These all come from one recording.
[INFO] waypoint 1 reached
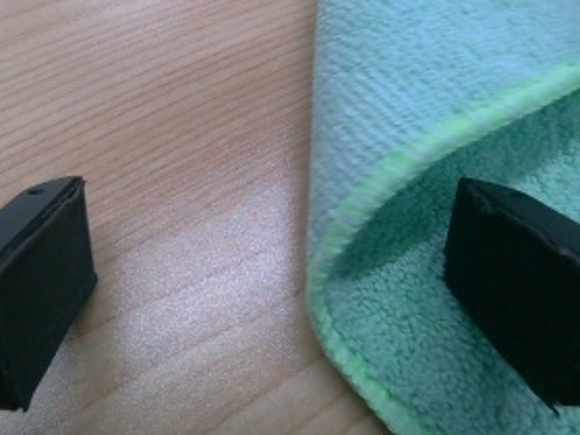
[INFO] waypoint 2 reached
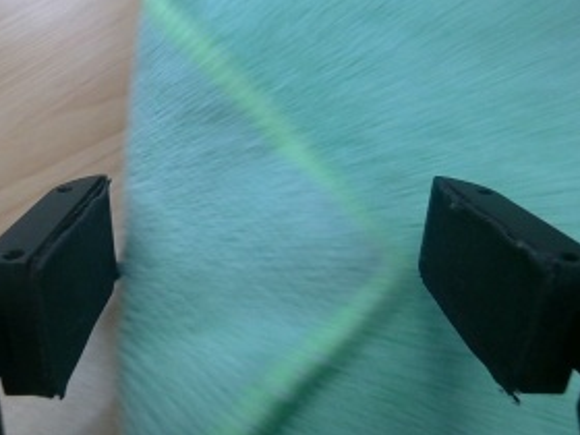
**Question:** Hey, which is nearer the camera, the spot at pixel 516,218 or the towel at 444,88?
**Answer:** the spot at pixel 516,218

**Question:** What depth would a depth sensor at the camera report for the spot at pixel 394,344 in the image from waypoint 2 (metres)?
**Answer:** 0.107 m

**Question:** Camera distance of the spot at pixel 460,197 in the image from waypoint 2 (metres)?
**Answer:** 0.088 m

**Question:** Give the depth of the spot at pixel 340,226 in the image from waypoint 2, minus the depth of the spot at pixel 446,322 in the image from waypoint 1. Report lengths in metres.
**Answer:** 0.023 m

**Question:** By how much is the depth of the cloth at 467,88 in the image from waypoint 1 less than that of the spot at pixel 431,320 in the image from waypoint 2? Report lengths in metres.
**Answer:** 0.024 m

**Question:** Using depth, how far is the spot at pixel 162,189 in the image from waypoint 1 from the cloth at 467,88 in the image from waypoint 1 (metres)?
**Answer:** 0.070 m

